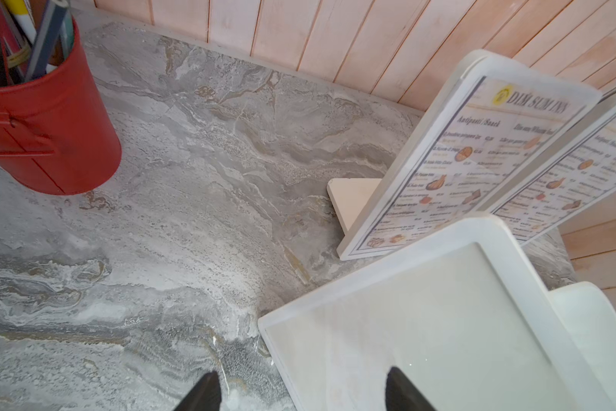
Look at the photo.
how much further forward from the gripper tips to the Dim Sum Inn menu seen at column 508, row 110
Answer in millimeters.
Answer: 150
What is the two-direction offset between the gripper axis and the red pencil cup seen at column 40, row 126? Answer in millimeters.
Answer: 175 left / 71 up
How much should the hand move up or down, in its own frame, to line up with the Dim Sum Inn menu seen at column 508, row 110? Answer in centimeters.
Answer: 7.9 up
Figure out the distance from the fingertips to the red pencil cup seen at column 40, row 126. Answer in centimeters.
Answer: 22.5
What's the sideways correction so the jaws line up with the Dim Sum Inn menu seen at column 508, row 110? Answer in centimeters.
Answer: 15.6 right
